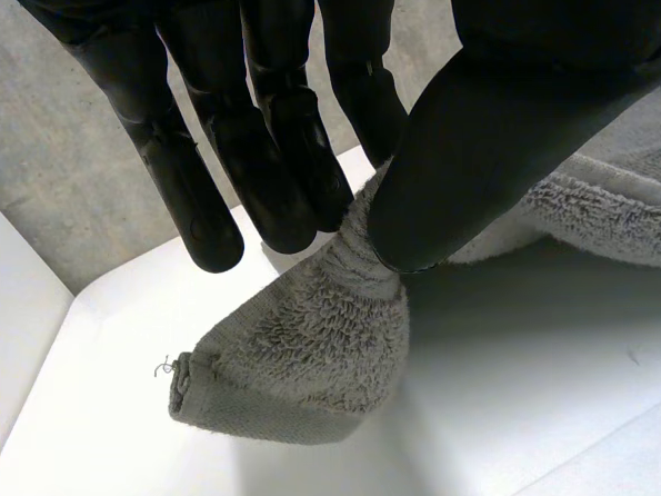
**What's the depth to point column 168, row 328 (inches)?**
~16.5 inches

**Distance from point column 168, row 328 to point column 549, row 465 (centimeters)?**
~34.6 centimeters

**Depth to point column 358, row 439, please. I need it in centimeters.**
~22.6 centimeters

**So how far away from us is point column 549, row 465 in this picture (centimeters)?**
~17.6 centimeters

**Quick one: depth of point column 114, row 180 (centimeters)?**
~59.4 centimeters

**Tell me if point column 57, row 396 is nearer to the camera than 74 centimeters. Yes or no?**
yes

